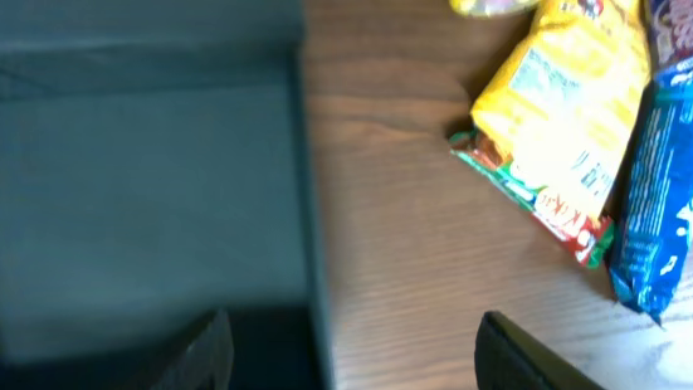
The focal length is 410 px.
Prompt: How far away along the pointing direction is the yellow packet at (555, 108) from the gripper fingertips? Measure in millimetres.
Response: 158 mm forward.

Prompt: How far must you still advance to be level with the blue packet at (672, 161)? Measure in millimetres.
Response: It's 166 mm.

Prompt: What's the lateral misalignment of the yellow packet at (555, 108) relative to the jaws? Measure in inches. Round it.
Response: 5 in right, approximately.

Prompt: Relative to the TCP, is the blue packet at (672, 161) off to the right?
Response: yes

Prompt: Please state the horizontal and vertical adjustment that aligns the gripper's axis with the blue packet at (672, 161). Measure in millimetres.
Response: You'd move 204 mm right and 26 mm down.

